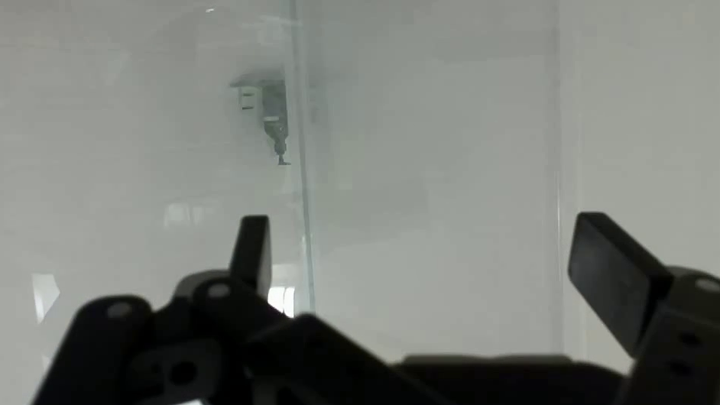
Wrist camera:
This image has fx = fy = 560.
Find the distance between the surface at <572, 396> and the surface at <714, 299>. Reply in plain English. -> The surface at <714, 299> lies at a distance from the surface at <572, 396> of about 1.8 in.
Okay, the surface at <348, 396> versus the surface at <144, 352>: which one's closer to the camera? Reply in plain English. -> Depth-wise, of the surface at <348, 396> and the surface at <144, 352>, the nearer is the surface at <348, 396>.
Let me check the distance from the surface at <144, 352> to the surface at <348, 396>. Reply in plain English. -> A straight line from the surface at <144, 352> to the surface at <348, 396> would be 1.9 in long.
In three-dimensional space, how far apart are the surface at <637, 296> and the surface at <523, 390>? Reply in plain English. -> The segment joining the surface at <637, 296> and the surface at <523, 390> has a length of 2.2 in.
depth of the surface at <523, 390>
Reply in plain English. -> From the lens, the surface at <523, 390> is about 3.7 in away.
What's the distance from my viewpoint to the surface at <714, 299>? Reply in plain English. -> In this image, the depth of the surface at <714, 299> is roughly 4.6 in.
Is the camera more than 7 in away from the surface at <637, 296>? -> No.
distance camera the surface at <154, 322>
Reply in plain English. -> In this image, the depth of the surface at <154, 322> is roughly 4.3 in.
